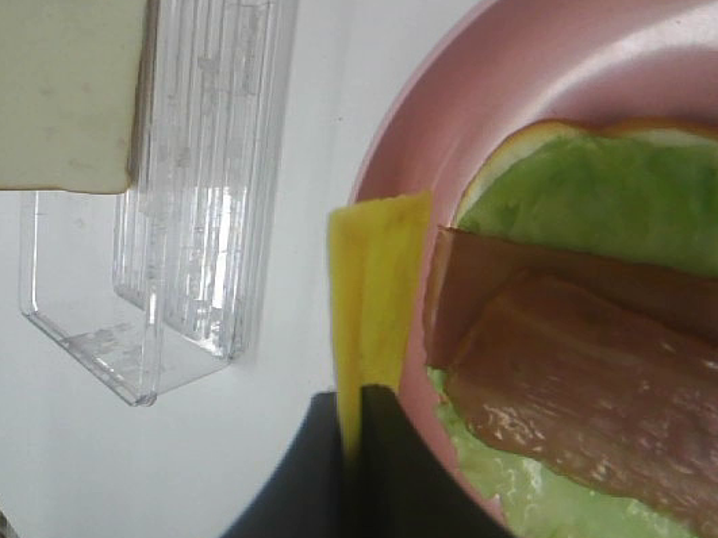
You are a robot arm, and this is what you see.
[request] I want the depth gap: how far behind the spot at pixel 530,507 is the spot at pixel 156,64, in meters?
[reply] 0.156 m
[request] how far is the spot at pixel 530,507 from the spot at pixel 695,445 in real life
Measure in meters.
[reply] 0.048 m
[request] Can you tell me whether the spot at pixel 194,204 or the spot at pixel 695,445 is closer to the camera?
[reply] the spot at pixel 695,445
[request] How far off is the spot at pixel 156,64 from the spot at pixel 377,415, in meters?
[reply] 0.283 m
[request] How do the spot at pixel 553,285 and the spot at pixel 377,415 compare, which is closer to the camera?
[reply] the spot at pixel 377,415
